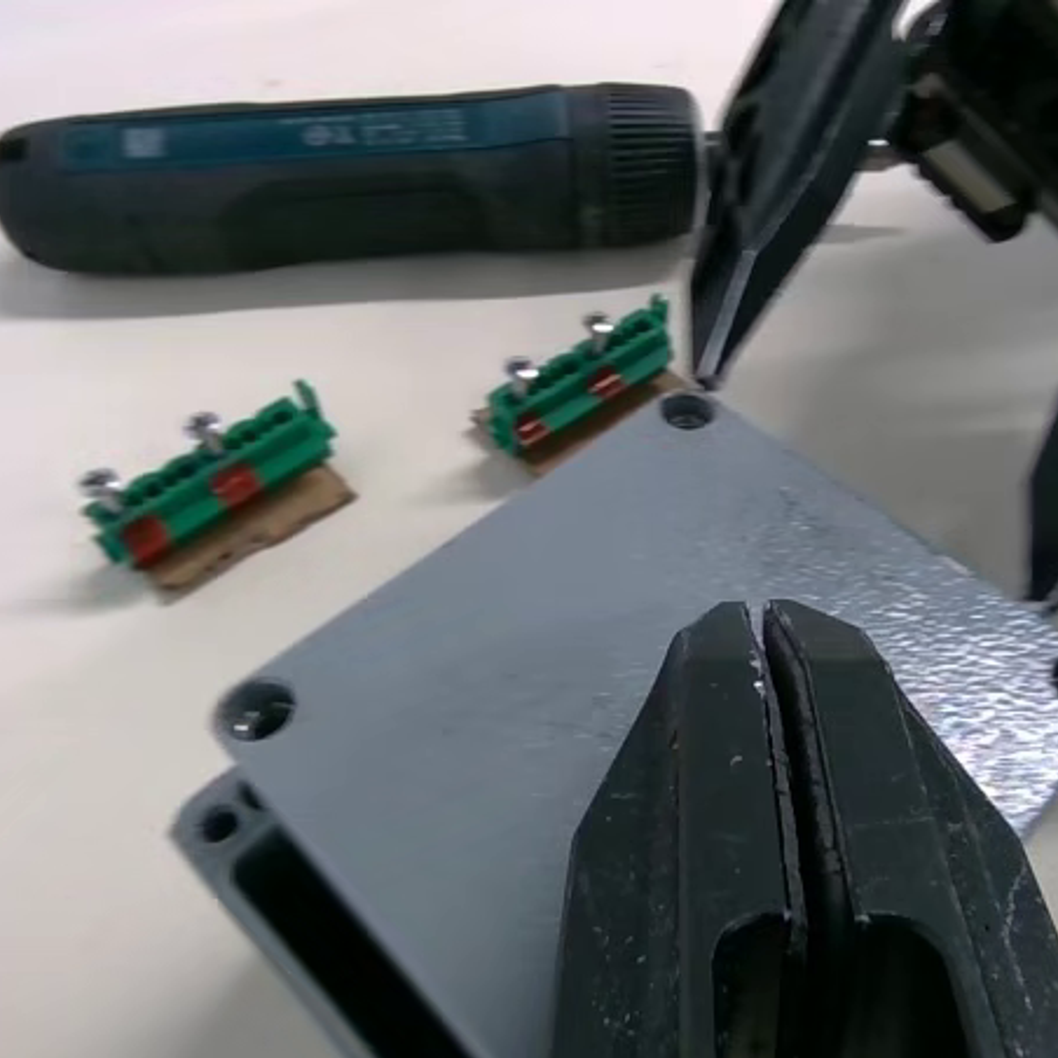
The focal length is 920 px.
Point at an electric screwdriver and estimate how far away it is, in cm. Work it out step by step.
Position in the image: (207, 188)
Opposite edges: (342, 102), (352, 256)
Span in pixels = √((352 - 342)² + (256 - 102)²) = 154 px
Actual span ≈ 3.6 cm
Distance = focal length × actual span / span in pixels = 920 × 3.6 / 154 = 21.5 cm
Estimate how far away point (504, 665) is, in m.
0.106
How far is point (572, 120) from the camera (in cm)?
21.9
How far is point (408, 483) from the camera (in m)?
0.194
